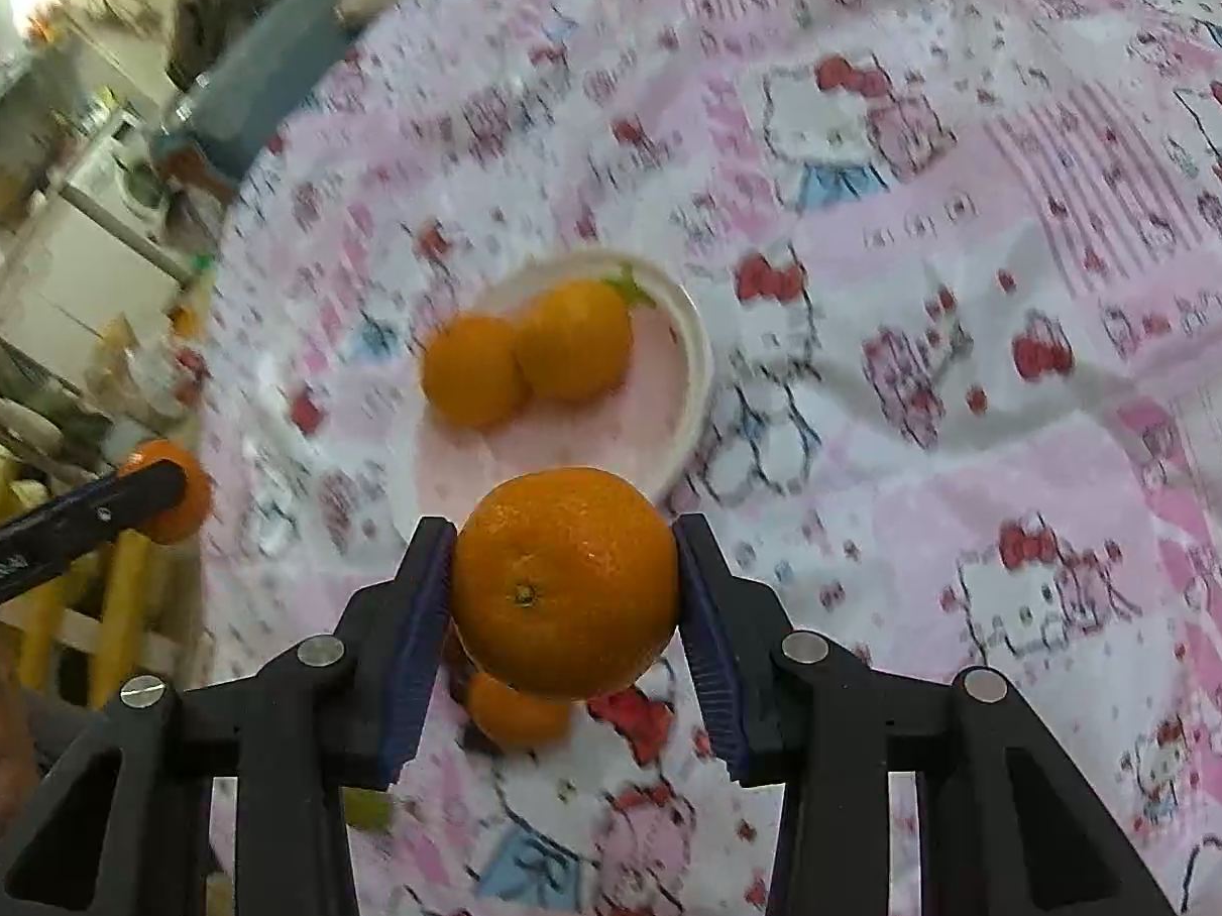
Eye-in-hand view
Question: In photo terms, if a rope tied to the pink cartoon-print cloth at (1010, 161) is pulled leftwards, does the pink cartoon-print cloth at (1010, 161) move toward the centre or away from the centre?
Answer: toward the centre

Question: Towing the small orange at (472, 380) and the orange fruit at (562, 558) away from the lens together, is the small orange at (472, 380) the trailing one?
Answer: no

